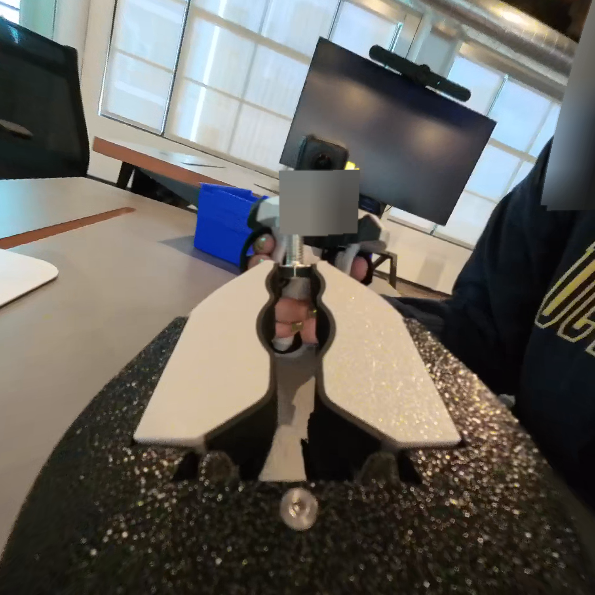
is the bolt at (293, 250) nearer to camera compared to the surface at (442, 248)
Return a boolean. true
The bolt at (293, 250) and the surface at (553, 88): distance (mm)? They're about 5282 mm apart.
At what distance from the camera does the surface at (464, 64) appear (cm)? 368.3 cm, roughly.
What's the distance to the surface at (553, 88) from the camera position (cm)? It's about 370.4 cm away.
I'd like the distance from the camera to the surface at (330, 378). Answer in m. Close to 0.077 m.
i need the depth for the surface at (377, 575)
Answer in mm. The camera is 45 mm from the surface at (377, 575).
